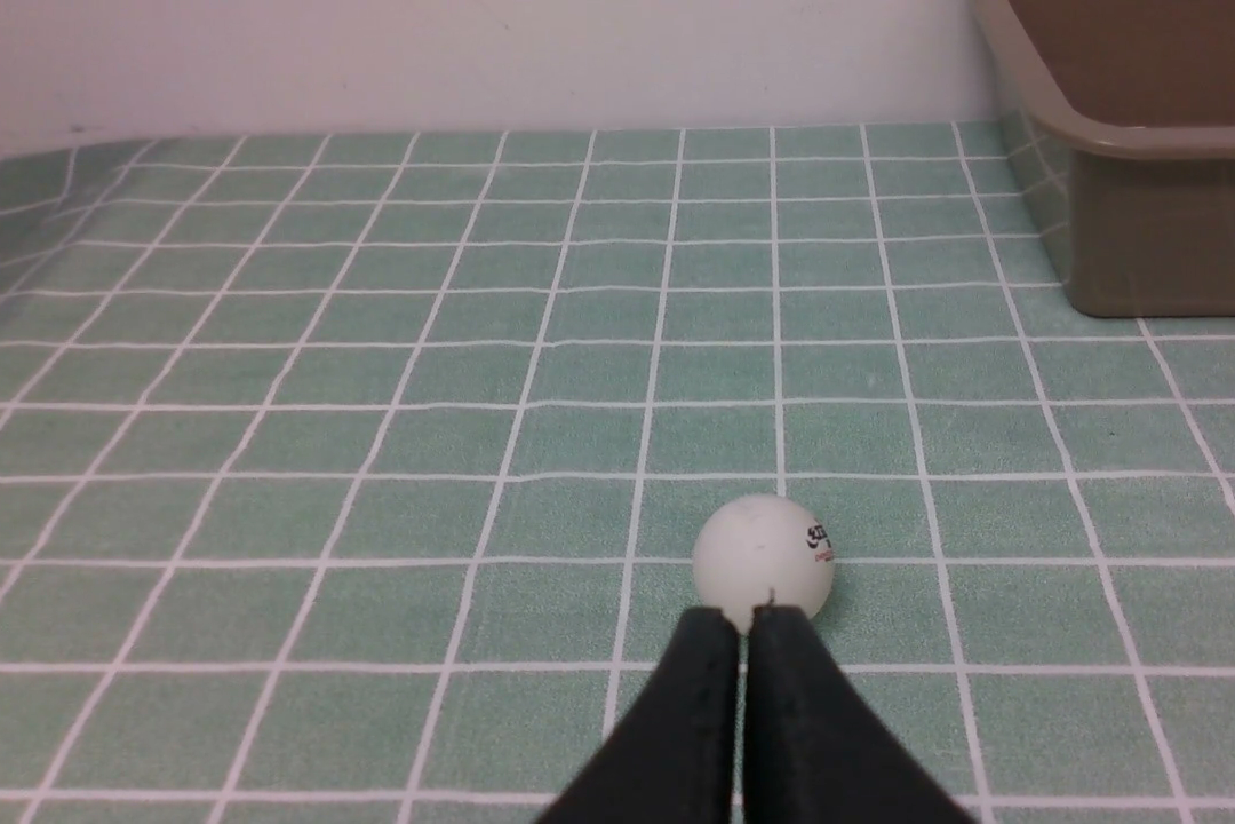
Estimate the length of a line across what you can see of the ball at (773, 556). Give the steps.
Actual size: about 3.8 cm
Opposite edges: (694, 577), (831, 542)
Size in pixels = sqrt((831 - 694)^2 + (577 - 542)^2) = 141 px
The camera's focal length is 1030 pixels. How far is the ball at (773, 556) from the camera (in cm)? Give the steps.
Depth = focal length * actual size / size in pixels = 1030 * 3.8 / 141 = 27.8 cm
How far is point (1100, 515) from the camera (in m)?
0.314
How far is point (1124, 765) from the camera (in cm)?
25.0
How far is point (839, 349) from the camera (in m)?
0.384
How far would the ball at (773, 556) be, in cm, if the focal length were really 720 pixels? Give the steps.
Depth = focal length * actual size / size in pixels = 720 * 3.8 / 141 = 19.4 cm
